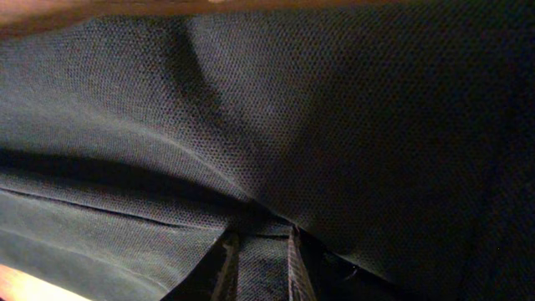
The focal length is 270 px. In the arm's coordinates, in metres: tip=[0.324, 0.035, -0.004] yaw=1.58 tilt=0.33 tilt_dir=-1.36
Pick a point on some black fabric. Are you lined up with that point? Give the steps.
Black fabric: at (329, 115)
Spot straight below the gripper: (264, 248)
Offset right in the image ≈ 0.016 m
Offset up in the image ≈ 0.052 m
Image right, in the arm's axes = (cos(yaw), sin(yaw)) = (cos(1.58), sin(1.58)) = (-0.009, 1.000)
Image up, in the arm's axes = (-sin(yaw), cos(yaw)) = (-1.000, -0.009)
Move = offset right × image right + offset up × image up = 0.016 × (-0.009, 1.000) + 0.052 × (-1.000, -0.009) = (-0.052, 0.016) m
Target = tip + move = (0.324, 0.035) + (-0.052, 0.016) = (0.272, 0.051) m
Distance to move = √((-0.052)² + 0.016²) = 0.054 m
Lined up (within 0.02 m)? 0.054 ≥ 0.02, so no
